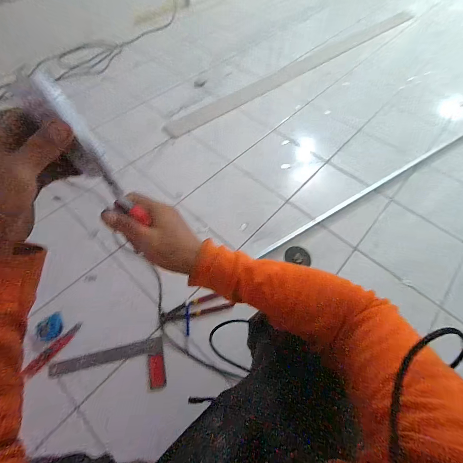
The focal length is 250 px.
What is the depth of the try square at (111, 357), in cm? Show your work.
Edges: (48, 374), (164, 362)
Physical size across the view ≈ 31.2 cm
Size in pixels = sqrt((164 - 48)^2 + (374 - 362)^2) = 117 px
Distance from the camera = focal length * physical size / size in pixels = 250 * 31.2 / 117 = 66.7 cm
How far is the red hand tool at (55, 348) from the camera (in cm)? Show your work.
Edges: (23, 376), (81, 324)
Physical size across the view ≈ 21.5 cm
Size in pixels = sqrt((81 - 23)^2 + (376 - 324)^2) = 78 px
Distance from the camera = focal length * physical size / size in pixels = 250 * 21.5 / 78 = 68.9 cm
